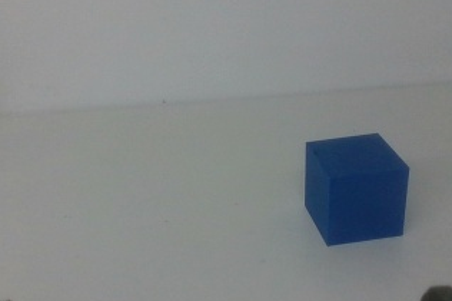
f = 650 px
Judging by the image, how wide do you think the blue cube is, in centimetres?
=> 6.9 cm.
What is the distance between the camera and the blue cube, in centimetres?
=> 39.7 cm.
